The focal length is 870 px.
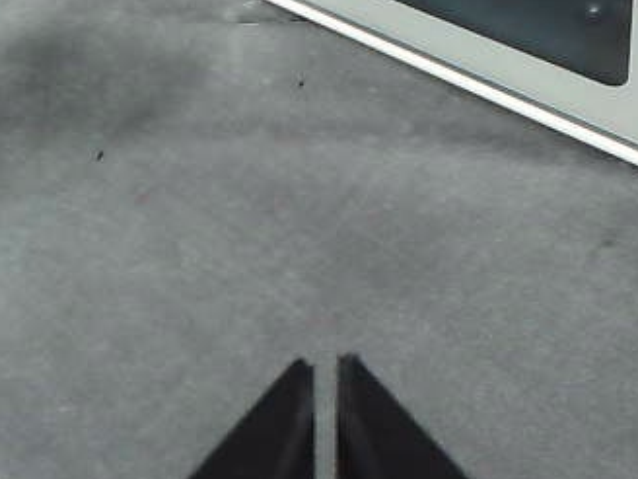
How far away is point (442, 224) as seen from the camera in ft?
1.401

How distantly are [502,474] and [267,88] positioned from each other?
247mm

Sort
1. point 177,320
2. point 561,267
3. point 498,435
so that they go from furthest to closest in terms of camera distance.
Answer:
1. point 177,320
2. point 561,267
3. point 498,435

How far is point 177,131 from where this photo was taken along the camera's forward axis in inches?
19.58

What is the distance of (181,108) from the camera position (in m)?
0.506

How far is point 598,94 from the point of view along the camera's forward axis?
37.5cm

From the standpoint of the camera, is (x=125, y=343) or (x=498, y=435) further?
(x=125, y=343)

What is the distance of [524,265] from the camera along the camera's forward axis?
0.407 meters

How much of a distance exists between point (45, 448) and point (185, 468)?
7.2 cm

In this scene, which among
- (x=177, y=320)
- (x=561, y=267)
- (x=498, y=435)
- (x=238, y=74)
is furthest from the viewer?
(x=238, y=74)

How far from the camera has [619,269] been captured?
0.395m

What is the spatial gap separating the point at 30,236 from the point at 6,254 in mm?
15

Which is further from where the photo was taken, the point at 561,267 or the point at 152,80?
the point at 152,80

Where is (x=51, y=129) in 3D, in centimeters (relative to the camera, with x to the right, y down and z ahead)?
(-16.0, -6.6, 52.2)

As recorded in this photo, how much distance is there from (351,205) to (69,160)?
0.175m

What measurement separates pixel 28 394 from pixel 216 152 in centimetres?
15.7

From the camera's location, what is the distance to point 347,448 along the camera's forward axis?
101 millimetres

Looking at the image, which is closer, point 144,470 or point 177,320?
point 144,470

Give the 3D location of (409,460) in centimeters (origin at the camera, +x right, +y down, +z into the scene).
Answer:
(0.9, 2.3, 9.2)

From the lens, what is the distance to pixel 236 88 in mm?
503

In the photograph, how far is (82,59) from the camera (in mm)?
546

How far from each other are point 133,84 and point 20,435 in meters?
0.212

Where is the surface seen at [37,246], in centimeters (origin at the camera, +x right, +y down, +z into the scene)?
(-15.3, 0.3, 48.1)
